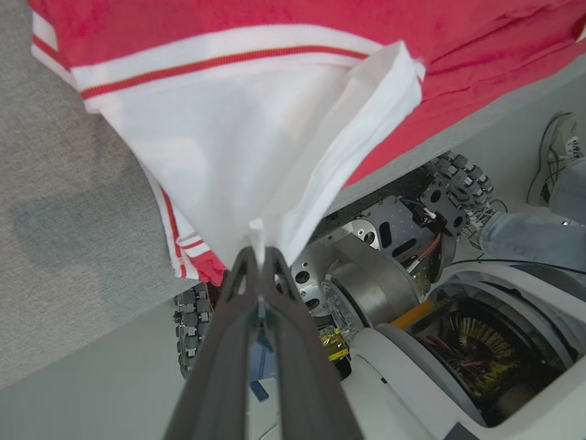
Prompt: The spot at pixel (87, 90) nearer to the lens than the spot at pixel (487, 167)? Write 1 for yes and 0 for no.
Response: 1

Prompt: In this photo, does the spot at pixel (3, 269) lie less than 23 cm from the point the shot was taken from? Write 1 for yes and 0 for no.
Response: 1

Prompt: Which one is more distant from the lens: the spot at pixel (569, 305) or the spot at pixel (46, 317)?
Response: The spot at pixel (569, 305)

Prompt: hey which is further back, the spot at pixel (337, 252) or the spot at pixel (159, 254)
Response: The spot at pixel (337, 252)

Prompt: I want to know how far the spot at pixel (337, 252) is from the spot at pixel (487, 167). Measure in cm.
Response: 58.9 cm

